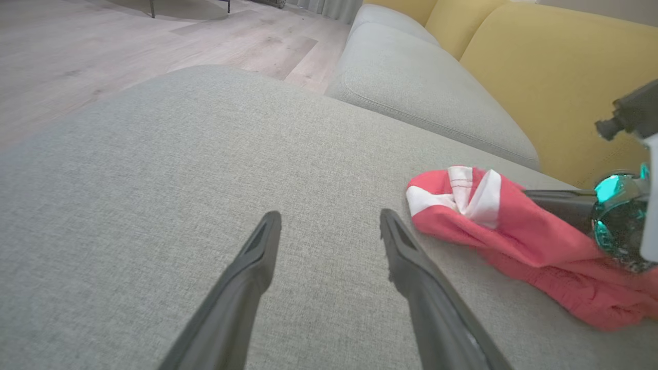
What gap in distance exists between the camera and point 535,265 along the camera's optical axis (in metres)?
0.173

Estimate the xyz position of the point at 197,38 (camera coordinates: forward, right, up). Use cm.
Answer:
(140.7, -75.8, 90.5)

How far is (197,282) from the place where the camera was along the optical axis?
0.149m

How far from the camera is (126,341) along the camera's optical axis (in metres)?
0.124

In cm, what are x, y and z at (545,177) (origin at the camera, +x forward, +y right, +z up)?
(41.1, 36.3, 3.2)

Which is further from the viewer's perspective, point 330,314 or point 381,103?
point 381,103

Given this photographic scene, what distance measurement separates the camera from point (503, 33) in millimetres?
1029

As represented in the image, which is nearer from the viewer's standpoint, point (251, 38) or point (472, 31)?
point (472, 31)

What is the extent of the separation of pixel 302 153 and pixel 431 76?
62.0 centimetres

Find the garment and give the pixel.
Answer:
(462, 225)

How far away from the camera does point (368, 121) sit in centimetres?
36.3

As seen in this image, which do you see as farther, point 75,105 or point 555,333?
point 75,105

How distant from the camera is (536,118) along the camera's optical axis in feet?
2.344

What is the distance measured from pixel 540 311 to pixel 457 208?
105 millimetres

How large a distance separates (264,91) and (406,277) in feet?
1.117

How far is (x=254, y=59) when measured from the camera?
1.413 meters

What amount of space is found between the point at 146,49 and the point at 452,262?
154.1 centimetres

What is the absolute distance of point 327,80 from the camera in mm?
1492
